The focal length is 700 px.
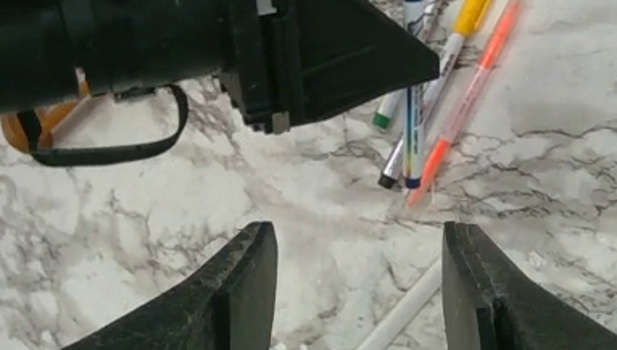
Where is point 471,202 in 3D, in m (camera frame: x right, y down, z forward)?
(0.094, 0.016, 0.393)

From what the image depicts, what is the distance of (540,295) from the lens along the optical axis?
0.323 feet

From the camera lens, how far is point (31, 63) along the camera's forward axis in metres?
0.251

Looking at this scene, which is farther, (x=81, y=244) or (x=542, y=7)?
(x=81, y=244)

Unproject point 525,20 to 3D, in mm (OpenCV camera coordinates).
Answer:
(128, -91, 396)

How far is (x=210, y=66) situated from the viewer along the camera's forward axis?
0.277 metres

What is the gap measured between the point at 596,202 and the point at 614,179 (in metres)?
0.015

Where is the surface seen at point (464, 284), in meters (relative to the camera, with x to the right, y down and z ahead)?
(0.025, 0.017, 0.110)

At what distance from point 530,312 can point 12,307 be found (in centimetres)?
63.1

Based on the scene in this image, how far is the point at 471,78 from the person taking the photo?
1.344 ft

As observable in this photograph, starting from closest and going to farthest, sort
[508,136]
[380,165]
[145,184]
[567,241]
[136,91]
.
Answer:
[136,91] → [567,241] → [508,136] → [380,165] → [145,184]

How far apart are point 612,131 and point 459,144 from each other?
90 millimetres

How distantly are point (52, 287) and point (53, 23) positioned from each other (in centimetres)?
41.5

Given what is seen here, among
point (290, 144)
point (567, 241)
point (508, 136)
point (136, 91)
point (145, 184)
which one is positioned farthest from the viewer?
point (145, 184)

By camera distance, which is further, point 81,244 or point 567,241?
point 81,244

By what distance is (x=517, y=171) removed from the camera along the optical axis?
0.380 meters

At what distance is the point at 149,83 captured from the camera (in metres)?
0.276

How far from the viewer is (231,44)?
0.875ft

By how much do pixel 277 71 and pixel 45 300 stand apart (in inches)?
16.60

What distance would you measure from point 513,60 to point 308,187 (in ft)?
0.521

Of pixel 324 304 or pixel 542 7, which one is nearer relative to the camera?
pixel 542 7

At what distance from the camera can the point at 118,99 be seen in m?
0.285

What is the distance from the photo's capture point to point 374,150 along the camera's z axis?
0.443 meters
